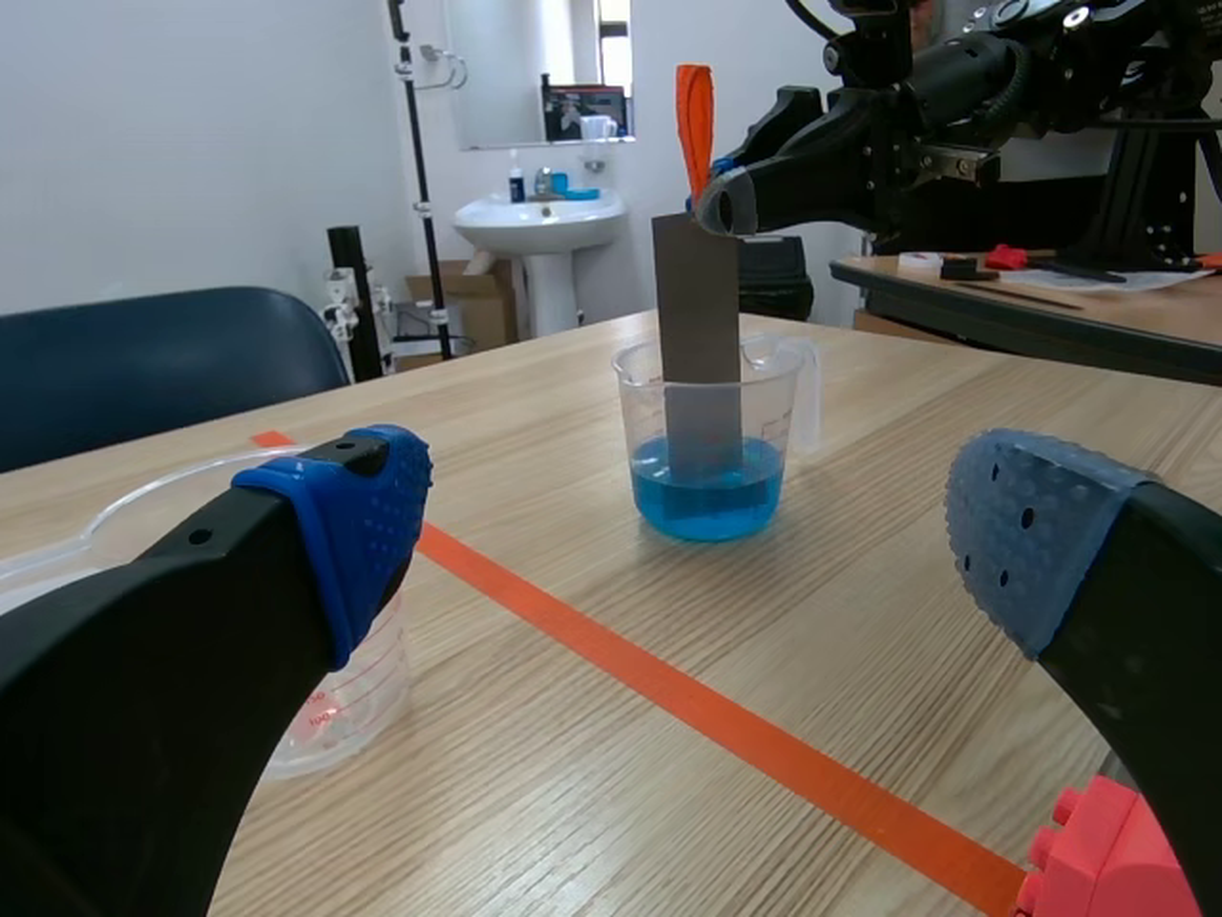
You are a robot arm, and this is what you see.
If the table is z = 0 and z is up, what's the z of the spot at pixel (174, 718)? about 13.8 centimetres
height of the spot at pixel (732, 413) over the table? about 7.1 centimetres
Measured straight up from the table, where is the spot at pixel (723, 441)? about 5.6 centimetres
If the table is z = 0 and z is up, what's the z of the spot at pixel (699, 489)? about 3.2 centimetres
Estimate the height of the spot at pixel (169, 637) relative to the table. about 14.6 centimetres
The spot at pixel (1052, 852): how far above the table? about 3.5 centimetres
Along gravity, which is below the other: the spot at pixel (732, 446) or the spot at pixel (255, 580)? the spot at pixel (732, 446)
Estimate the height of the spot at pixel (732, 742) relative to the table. about 0.0 centimetres
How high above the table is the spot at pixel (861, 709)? about 0.0 centimetres
